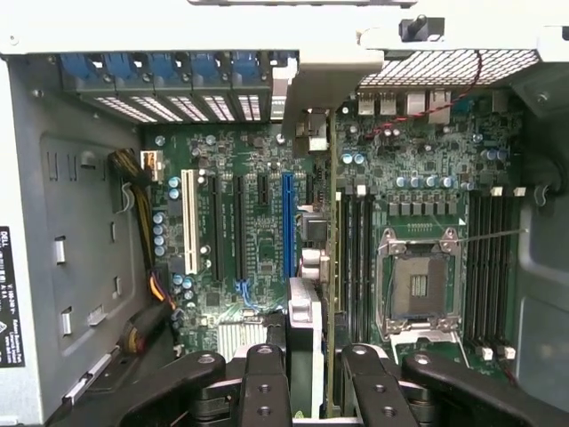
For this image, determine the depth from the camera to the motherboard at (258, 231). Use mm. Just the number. 300
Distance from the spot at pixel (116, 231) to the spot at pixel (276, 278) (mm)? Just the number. 134
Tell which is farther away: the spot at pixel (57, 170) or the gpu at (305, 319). spot at pixel (57, 170)
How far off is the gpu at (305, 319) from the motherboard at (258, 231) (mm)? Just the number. 181
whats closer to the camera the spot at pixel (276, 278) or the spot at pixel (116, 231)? spot at pixel (116, 231)
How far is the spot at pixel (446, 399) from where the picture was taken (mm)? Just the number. 94
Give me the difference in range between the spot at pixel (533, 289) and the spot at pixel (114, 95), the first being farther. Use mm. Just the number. 108
